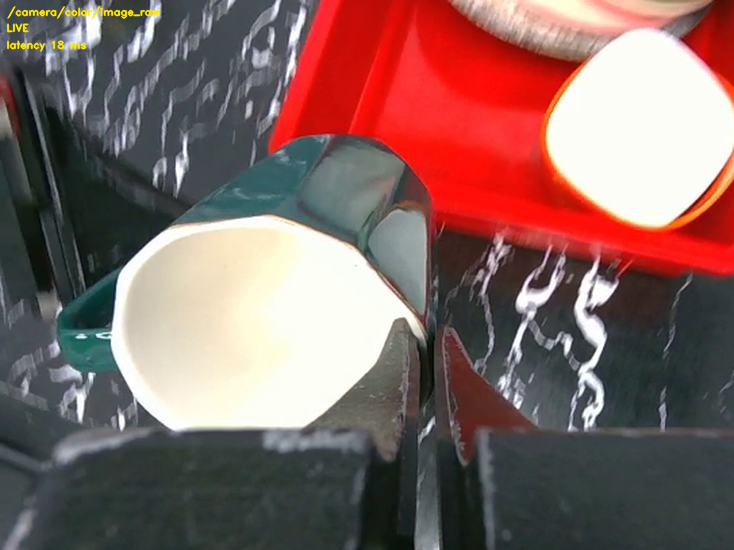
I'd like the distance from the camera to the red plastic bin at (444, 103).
approx. 16.1 in
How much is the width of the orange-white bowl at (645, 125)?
approx. 4.3 in
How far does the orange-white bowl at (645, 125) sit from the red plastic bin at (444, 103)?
approx. 6.2 in
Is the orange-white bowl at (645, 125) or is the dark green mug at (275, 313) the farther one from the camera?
the orange-white bowl
